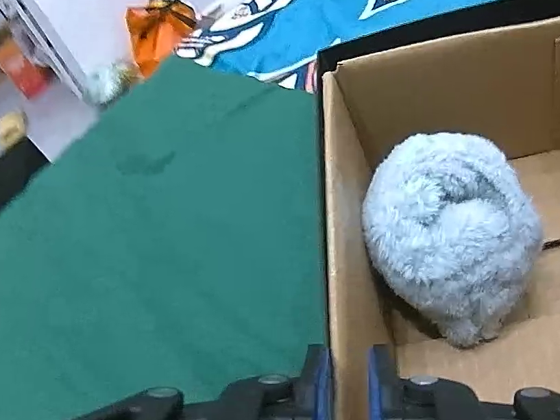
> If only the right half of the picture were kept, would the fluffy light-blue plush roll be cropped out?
No.
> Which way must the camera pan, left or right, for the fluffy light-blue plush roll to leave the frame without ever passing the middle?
Left.
